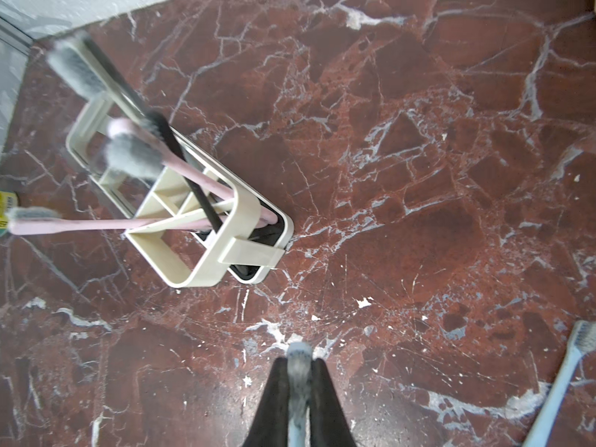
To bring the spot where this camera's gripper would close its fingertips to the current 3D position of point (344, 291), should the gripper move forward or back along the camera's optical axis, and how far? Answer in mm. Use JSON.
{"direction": "forward", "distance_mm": 151}

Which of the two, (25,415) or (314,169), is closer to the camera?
(314,169)

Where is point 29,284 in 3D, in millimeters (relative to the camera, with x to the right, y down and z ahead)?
(-429, 91, 398)

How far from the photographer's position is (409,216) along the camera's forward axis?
239 millimetres

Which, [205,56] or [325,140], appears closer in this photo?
[325,140]

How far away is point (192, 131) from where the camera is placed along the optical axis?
343mm

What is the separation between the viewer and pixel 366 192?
0.26 meters

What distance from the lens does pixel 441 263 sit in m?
0.22

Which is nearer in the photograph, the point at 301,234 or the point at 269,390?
the point at 269,390

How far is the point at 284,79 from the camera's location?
1.015 feet

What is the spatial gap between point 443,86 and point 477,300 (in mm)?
190

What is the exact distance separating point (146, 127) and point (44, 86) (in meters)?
0.60

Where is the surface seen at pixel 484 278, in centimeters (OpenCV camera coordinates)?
(15.7, 4.3, 21.3)

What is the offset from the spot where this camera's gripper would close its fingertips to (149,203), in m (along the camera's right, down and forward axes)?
(-0.115, -0.066, 0.099)

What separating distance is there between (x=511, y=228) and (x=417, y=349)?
125 millimetres

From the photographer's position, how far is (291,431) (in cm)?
7.6

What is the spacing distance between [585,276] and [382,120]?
0.20m

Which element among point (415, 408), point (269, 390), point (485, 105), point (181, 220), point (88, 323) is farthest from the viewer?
point (88, 323)

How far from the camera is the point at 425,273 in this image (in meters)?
0.23

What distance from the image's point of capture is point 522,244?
20.9 cm

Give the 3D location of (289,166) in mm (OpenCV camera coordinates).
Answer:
(-10, -61, 288)

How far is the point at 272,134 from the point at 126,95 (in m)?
0.17

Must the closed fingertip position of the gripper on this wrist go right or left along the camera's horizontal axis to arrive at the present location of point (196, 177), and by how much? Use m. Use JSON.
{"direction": "left", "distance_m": 0.054}

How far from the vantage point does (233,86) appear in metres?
0.33

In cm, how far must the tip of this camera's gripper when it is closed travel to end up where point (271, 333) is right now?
17.8

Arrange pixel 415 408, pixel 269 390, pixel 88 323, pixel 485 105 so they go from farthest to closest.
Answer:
pixel 88 323
pixel 485 105
pixel 415 408
pixel 269 390

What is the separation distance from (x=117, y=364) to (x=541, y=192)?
0.48 meters
